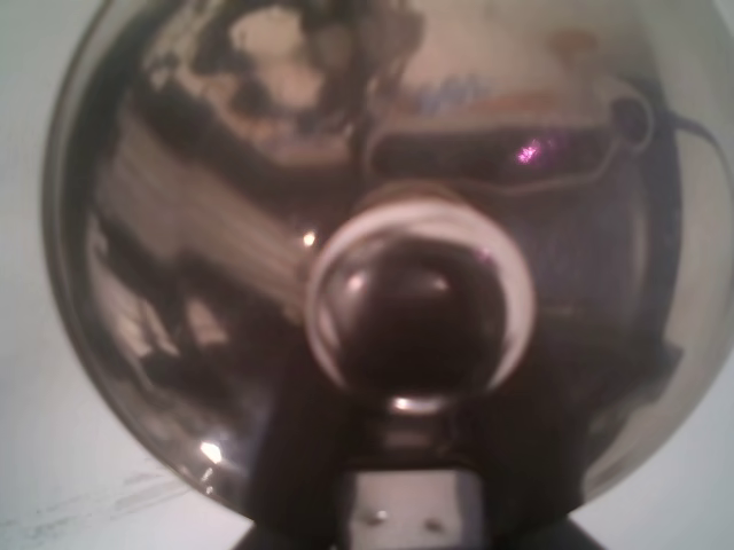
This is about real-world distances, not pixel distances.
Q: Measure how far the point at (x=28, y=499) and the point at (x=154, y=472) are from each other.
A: Going straight from the point at (x=28, y=499) to the point at (x=154, y=472) covers 63mm.
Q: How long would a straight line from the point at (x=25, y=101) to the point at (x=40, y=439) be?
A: The real-world distance between the point at (x=25, y=101) and the point at (x=40, y=439) is approximately 169mm.
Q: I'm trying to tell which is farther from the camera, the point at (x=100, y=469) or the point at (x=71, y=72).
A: Looking at the point at (x=100, y=469) and the point at (x=71, y=72), the one further back is the point at (x=100, y=469).
